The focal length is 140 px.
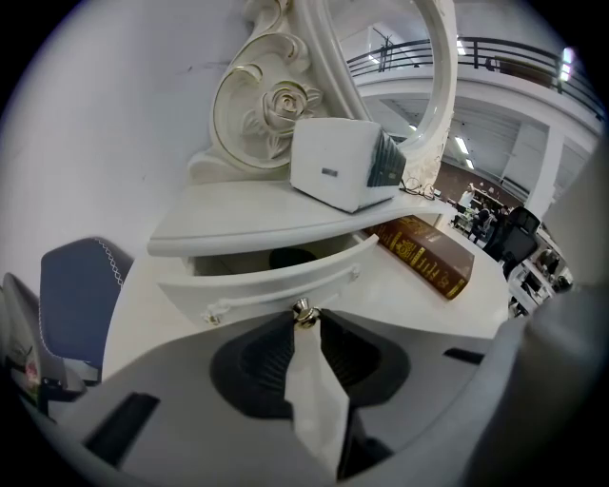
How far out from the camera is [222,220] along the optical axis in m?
0.09

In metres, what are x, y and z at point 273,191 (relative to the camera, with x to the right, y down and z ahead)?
(-0.033, -0.054, 0.147)

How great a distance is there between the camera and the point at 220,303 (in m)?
0.08

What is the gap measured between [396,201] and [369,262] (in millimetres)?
108

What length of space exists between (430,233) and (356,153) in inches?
10.15

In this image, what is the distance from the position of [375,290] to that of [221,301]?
17.2cm

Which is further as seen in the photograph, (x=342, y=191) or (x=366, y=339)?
(x=342, y=191)

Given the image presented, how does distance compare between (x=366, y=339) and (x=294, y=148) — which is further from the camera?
(x=294, y=148)

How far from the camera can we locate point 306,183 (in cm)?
13.8

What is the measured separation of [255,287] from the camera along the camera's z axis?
82mm

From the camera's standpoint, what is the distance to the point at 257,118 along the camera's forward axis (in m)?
0.13

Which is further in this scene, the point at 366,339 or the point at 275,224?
the point at 275,224

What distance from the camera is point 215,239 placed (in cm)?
7.3

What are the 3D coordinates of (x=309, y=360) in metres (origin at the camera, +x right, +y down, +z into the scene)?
(0.005, 0.111, 0.112)

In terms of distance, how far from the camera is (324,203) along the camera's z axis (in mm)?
134

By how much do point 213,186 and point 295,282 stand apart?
0.478ft

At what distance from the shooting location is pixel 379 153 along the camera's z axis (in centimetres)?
9.0

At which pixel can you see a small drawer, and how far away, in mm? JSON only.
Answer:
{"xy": [276, 277], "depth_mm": 85}
